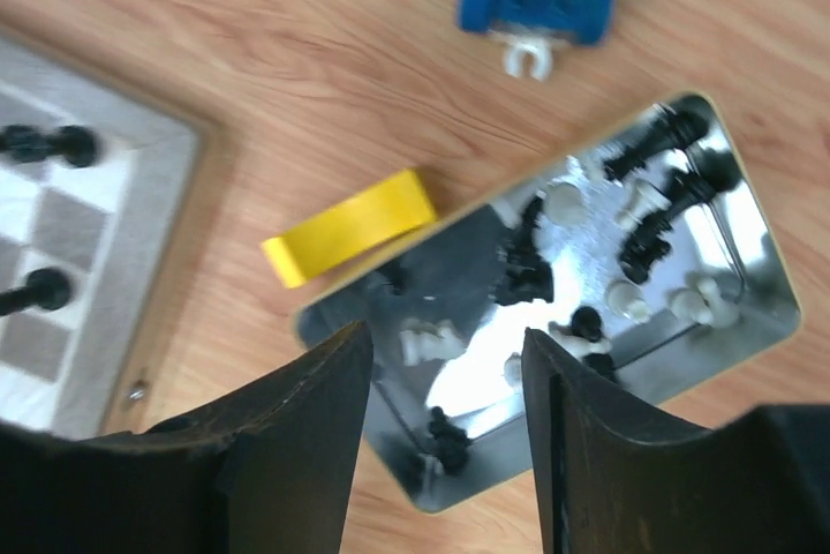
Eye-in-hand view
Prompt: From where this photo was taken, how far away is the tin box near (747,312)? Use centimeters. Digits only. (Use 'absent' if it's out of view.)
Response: 22.6

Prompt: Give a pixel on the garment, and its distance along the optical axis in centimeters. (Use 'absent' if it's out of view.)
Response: absent

